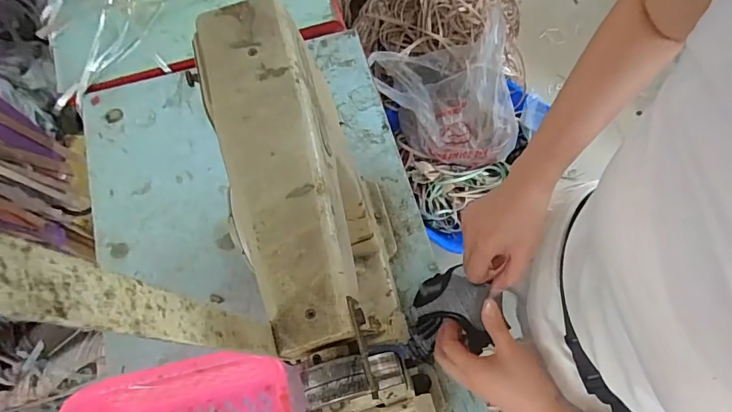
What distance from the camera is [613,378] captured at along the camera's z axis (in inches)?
14.02

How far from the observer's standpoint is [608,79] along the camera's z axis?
434 mm

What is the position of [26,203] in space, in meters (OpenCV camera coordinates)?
(-0.759, -0.001, 1.137)

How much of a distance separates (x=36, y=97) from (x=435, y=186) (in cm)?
150.0

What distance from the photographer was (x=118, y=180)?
32.00 inches

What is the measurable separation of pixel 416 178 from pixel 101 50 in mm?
853

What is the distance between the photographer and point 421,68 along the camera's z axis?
4.584 ft

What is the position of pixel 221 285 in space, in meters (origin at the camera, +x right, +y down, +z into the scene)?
(-0.215, 0.123, 0.714)

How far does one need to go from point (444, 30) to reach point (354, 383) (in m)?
1.329

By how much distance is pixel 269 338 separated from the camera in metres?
0.259

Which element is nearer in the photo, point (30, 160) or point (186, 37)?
point (186, 37)

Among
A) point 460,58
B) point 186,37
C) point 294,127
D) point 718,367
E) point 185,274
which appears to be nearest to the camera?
point 718,367

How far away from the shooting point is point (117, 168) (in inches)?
32.39

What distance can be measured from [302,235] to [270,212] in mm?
28

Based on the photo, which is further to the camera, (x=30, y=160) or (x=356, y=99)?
(x=30, y=160)

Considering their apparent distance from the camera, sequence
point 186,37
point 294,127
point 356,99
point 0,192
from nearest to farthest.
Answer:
1. point 294,127
2. point 356,99
3. point 186,37
4. point 0,192

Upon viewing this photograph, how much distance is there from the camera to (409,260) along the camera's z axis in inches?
27.42

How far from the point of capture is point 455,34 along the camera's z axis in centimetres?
140.8

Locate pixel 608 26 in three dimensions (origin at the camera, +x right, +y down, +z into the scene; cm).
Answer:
(22.8, -16.8, 41.1)

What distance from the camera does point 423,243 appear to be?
0.705 metres

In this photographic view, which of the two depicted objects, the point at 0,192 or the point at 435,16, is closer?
the point at 0,192

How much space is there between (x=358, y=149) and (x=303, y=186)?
480 millimetres

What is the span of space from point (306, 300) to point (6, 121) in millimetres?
1226
